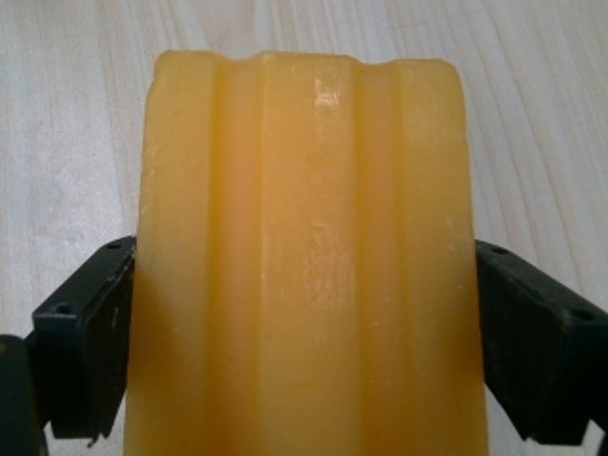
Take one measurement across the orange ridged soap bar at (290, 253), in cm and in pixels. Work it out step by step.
Actual size ≈ 6.8 cm
Edge pixels: (137, 253), (472, 253)
Apparent size = 472 − 137 = 335 px
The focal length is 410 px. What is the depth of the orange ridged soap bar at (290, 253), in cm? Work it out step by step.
Depth = focal length × actual size ÷ apparent size = 410 × 6.8 ÷ 335 = 8.3 cm
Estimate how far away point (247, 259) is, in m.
0.082
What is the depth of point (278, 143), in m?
0.087
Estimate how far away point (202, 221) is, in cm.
8.5
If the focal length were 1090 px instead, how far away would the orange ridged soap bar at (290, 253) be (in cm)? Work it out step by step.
Depth = focal length × actual size ÷ apparent size = 1090 × 6.8 ÷ 335 = 22.1 cm
